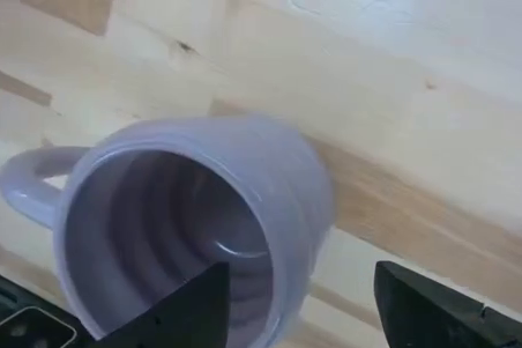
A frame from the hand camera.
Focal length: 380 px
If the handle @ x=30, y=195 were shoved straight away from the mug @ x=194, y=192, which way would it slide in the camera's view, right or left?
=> left
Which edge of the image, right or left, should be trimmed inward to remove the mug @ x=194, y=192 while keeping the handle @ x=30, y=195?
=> right
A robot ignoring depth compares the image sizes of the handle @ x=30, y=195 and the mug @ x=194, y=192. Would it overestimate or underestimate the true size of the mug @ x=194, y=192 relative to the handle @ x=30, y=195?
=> underestimate
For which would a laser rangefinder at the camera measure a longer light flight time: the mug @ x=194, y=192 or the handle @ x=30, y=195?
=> the mug
